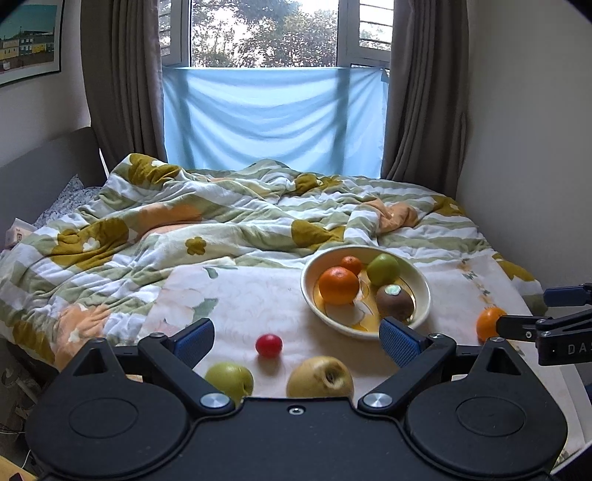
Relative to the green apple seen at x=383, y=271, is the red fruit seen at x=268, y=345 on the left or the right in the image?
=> left
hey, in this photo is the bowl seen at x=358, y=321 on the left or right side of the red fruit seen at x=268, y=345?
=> right
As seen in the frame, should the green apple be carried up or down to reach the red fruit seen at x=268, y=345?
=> down
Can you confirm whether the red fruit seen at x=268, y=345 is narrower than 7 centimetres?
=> Yes.
